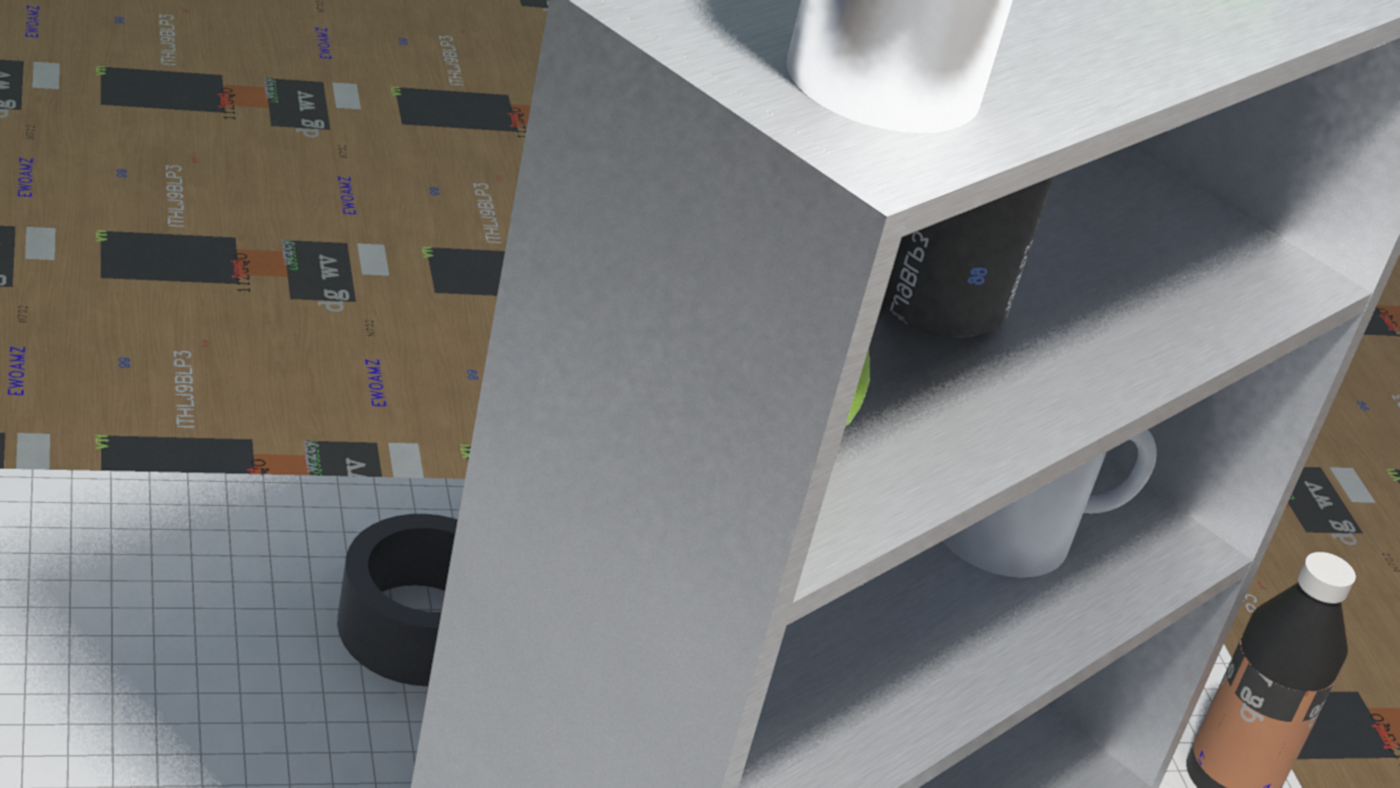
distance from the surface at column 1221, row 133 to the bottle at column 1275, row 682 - 0.35 meters
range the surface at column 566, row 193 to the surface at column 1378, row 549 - 2.06 meters
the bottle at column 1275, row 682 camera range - 1.36 meters
